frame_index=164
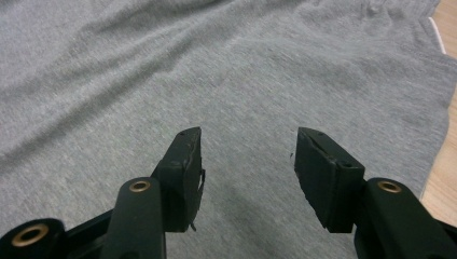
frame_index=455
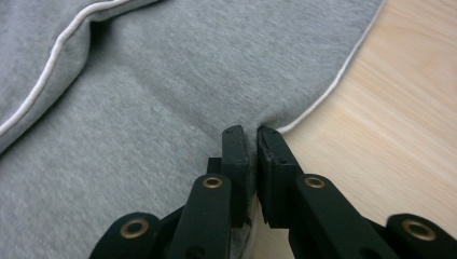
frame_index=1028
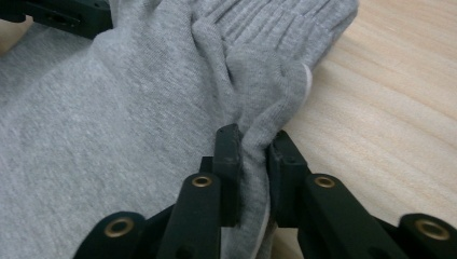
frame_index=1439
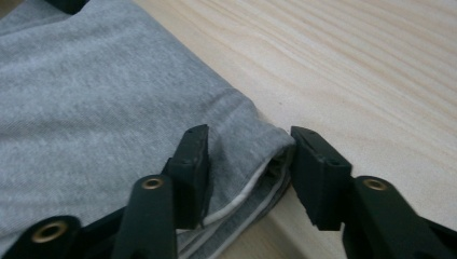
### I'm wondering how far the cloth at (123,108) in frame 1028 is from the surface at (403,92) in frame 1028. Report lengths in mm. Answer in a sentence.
It's about 138 mm.

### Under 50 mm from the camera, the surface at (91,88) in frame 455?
No

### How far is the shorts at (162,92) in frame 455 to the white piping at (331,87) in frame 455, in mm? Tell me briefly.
~82 mm

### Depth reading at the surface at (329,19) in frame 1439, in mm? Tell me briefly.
About 149 mm.

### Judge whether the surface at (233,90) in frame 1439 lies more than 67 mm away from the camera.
Yes

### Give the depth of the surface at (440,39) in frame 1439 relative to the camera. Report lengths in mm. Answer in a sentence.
The camera is 132 mm from the surface at (440,39) in frame 1439.

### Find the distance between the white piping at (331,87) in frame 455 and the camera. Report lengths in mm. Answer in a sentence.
The white piping at (331,87) in frame 455 sits about 111 mm away.

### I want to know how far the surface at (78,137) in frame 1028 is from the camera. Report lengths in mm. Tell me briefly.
116 mm, roughly.

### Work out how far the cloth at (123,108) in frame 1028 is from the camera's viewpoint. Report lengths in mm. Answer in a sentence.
It's 114 mm away.

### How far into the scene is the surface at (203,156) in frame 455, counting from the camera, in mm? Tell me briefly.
About 97 mm.

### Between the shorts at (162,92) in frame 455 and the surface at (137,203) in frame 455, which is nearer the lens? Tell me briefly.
Closer: the surface at (137,203) in frame 455

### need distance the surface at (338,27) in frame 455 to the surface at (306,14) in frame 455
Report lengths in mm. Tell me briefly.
Close to 19 mm.

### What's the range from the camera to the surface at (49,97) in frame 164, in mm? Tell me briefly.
Looks like 176 mm.

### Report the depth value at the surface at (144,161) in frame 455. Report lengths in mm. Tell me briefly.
97 mm from the camera.

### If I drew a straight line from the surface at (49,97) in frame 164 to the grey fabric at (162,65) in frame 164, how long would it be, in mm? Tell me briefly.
Just about 88 mm.

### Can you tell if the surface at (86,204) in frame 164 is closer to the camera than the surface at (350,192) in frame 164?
No

